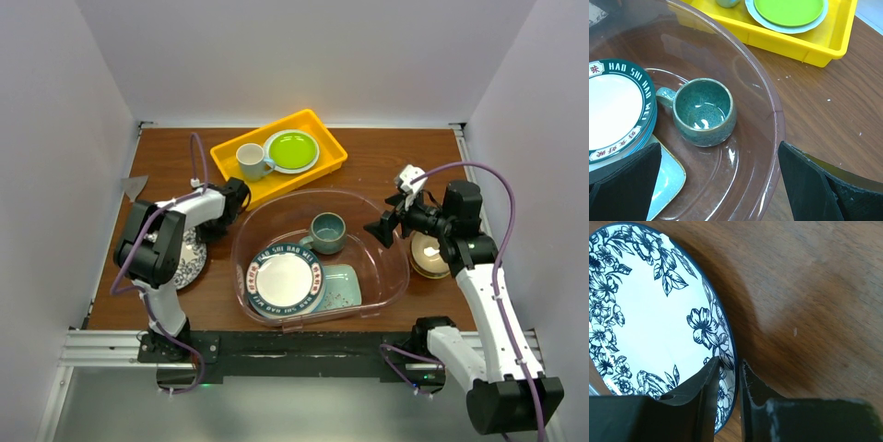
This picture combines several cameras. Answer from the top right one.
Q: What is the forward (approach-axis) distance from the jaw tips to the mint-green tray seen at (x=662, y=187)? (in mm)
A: Around 49 mm.
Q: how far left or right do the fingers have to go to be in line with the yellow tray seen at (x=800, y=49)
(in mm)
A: 156 mm to the right.
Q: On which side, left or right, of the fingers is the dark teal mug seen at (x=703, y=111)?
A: Left.
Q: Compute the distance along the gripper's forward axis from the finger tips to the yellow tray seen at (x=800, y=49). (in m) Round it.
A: Around 0.28 m.
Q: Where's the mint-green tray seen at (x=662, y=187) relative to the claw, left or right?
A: Left.
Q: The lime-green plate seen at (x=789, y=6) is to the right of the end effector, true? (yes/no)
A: Yes.
